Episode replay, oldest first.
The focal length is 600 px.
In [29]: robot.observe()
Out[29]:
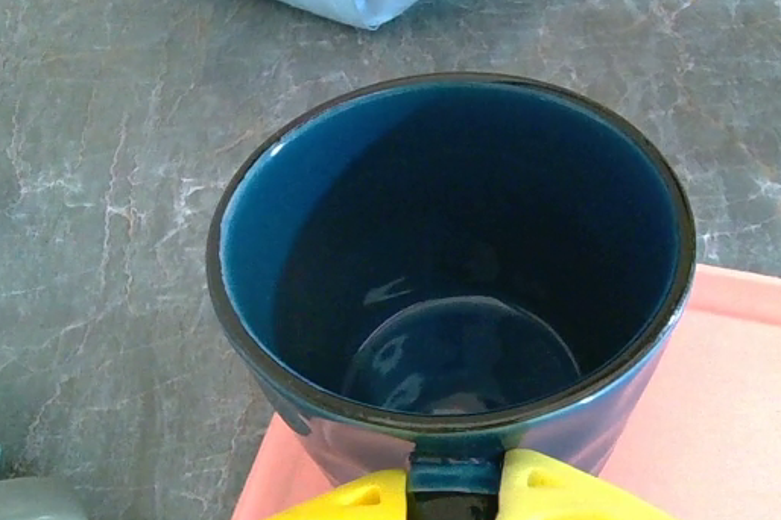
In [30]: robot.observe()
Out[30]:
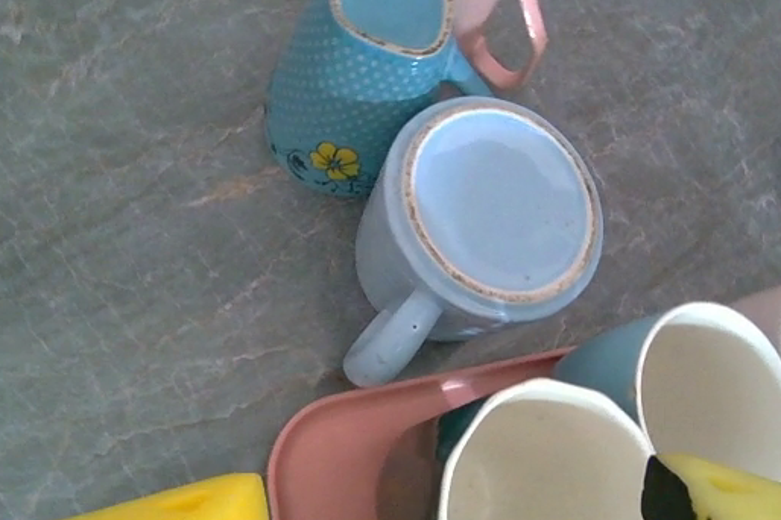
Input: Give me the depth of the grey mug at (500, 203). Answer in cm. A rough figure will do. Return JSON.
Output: {"estimate_cm": 25}
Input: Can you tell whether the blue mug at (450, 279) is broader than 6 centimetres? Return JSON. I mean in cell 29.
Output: {"estimate": true}
